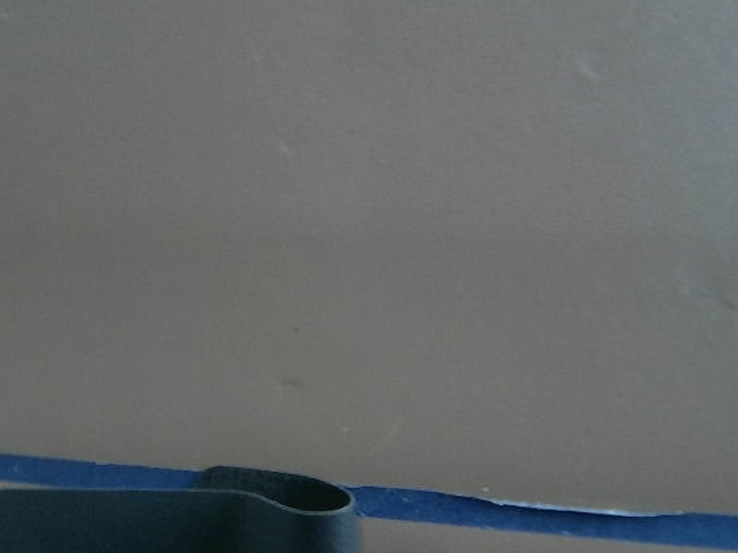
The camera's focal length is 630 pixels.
Question: Need depth of pixel <41, 217> from the camera. (Unit: inches) Answer in JSON.
Answer: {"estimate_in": 8.2}

Question: Assess if pixel <83, 7> is at a larger distance from the camera than pixel <658, 185>. Answer in JSON.
Answer: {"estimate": true}

Question: how about pixel <400, 18>, is it farther than 10 inches from the camera
Answer in JSON.
Answer: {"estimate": false}

Question: am i right that pixel <213, 271> is further from camera than pixel <662, 136>
Answer in JSON.
Answer: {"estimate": true}

Question: For this image, determine the depth of pixel <703, 212>. (Unit: inches) Answer in JSON.
Answer: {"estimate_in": 6.7}

Question: If you measured straight from pixel <83, 7> to pixel <41, 217> with a ruler, what would you get? (Unit: inches) Answer in JSON.
Answer: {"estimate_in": 2.7}

